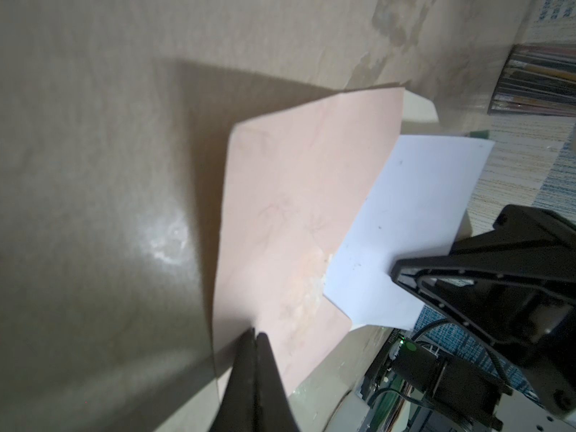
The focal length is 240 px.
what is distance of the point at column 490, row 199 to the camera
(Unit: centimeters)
The distance between the lens and the point at column 490, row 199 is 58.7 centimetres.
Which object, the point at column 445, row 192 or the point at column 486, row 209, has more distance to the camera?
Of the point at column 445, row 192 and the point at column 486, row 209, the camera is farther from the point at column 486, row 209.
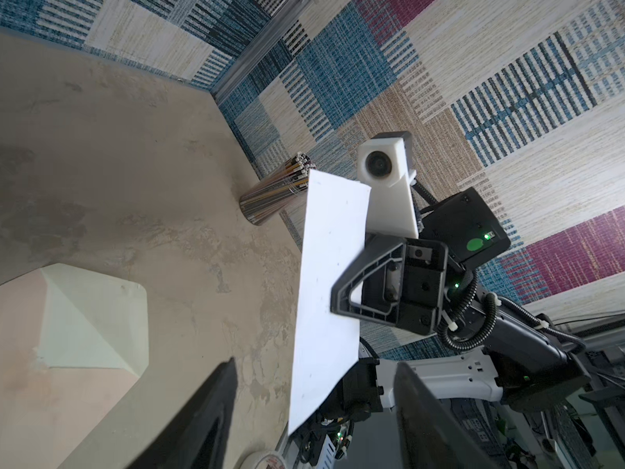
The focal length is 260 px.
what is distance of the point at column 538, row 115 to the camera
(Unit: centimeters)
The distance between the lens and the point at column 538, row 115 is 55.3 centimetres.
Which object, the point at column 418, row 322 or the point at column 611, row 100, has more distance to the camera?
Of the point at column 418, row 322 and the point at column 611, row 100, the camera is farther from the point at column 611, row 100.
